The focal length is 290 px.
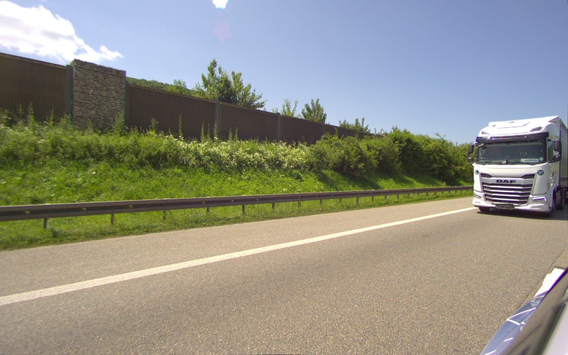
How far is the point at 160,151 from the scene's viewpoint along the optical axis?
41.9 feet

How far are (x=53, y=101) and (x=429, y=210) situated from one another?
1623 cm

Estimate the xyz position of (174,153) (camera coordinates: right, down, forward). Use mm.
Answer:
(-4734, -888, 13153)

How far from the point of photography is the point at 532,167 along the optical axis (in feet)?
35.8

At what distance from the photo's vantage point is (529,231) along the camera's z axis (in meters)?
7.99

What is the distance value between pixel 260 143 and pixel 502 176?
451 inches

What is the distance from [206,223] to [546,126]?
12582 mm

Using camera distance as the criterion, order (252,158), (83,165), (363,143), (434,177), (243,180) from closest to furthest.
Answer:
(83,165), (243,180), (252,158), (363,143), (434,177)

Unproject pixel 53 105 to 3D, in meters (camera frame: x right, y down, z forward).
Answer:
(-9.42, -2.73, 12.21)

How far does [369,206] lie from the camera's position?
1372cm

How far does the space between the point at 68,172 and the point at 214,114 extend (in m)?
8.71

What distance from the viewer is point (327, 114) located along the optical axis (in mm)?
28335

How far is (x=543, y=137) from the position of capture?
35.7ft

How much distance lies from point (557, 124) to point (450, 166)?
1978 centimetres

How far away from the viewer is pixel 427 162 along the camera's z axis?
29.4 metres

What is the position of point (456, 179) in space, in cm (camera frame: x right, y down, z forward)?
(1843, 55, 3073)

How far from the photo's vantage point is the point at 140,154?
470 inches

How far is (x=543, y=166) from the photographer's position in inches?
423

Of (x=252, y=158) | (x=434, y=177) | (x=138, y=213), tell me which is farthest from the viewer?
(x=434, y=177)

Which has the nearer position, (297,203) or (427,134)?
(297,203)

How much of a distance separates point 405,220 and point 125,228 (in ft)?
27.1

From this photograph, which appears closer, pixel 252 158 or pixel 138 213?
pixel 138 213

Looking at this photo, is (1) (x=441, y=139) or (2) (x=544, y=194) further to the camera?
(1) (x=441, y=139)
